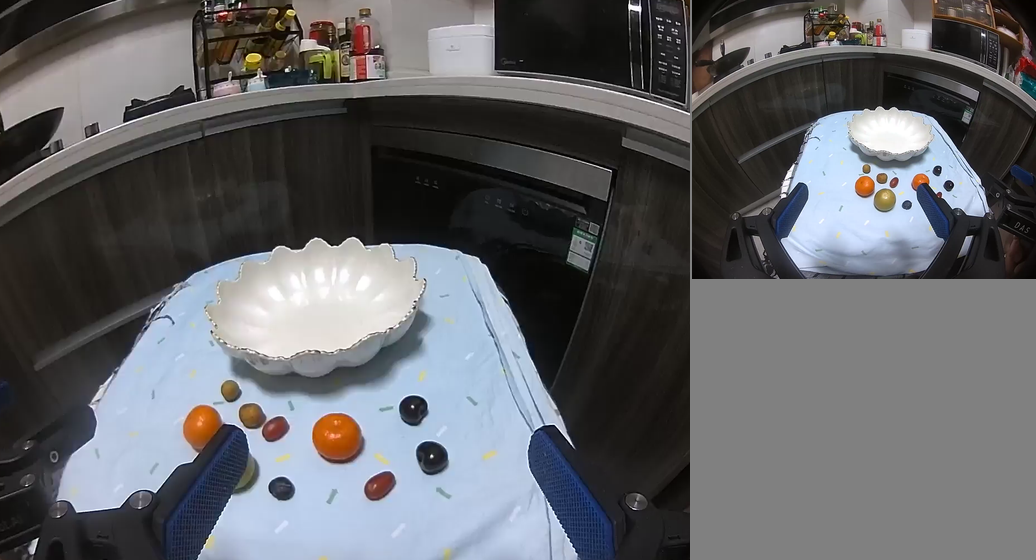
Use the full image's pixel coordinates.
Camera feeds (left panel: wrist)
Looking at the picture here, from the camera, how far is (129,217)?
624 mm

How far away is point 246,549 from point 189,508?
0.719ft

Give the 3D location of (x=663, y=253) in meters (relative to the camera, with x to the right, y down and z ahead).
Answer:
(0.434, -0.056, 0.320)

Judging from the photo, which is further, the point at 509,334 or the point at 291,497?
the point at 509,334

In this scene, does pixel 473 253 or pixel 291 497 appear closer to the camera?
pixel 291 497

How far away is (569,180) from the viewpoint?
1.396 ft

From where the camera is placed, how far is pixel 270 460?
0.951 feet

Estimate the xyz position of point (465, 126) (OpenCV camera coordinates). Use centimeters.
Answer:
(21.4, -29.6, 56.9)

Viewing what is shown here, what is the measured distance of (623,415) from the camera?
0.421 meters

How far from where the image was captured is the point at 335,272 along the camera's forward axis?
0.549 metres

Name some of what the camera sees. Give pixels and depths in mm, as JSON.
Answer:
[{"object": "light blue cloth", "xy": [373, 553], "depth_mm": 197}, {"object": "white scalloped bowl", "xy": [317, 306], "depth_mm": 511}]

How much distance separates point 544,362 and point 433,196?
1.362ft

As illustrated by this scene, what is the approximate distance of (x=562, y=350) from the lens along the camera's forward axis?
529mm

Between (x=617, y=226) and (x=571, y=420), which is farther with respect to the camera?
(x=571, y=420)

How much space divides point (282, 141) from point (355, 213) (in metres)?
0.298

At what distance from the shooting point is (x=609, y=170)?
0.362m

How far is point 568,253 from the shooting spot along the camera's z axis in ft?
1.542

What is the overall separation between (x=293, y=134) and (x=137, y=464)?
0.726 m
